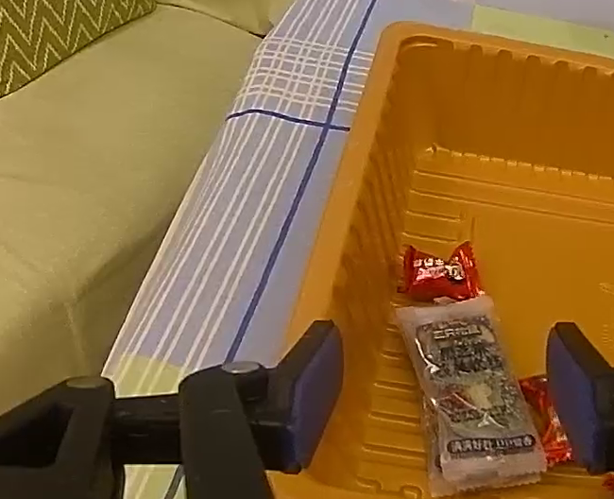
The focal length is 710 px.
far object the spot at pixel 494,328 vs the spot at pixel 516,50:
spot at pixel 516,50
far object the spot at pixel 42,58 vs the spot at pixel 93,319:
spot at pixel 42,58
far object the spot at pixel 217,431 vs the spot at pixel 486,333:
spot at pixel 486,333
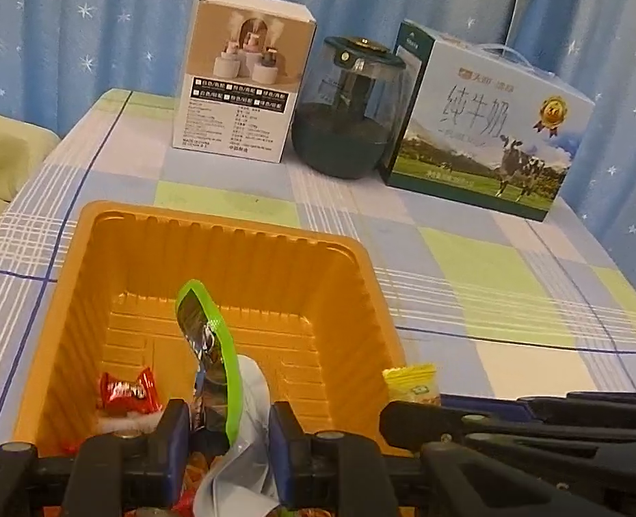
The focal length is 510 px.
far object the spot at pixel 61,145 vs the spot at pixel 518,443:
spot at pixel 61,145
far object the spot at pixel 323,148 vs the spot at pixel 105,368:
spot at pixel 323,148
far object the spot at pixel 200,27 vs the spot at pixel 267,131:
spot at pixel 267,131
